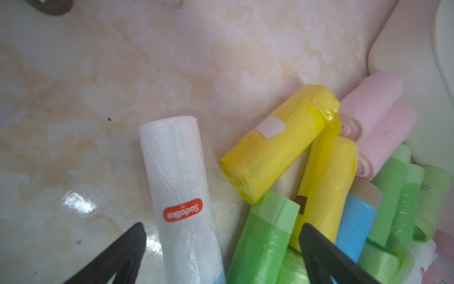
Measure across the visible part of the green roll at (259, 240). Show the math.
True size: about 4.1 cm
Edges: (241, 234), (286, 250)
Size in pixels = sqrt((286 - 241)^2 + (250 - 234)^2) = 48 px
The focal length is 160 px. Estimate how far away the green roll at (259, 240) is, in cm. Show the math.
Distance from the camera = focal length * true size / size in pixels = 160 * 4.1 / 48 = 13.7 cm
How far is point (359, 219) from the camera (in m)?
0.186
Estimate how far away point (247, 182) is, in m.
0.129
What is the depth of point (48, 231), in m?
0.114
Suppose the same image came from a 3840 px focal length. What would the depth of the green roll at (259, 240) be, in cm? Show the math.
Distance from the camera = focal length * true size / size in pixels = 3840 * 4.1 / 48 = 328.0 cm
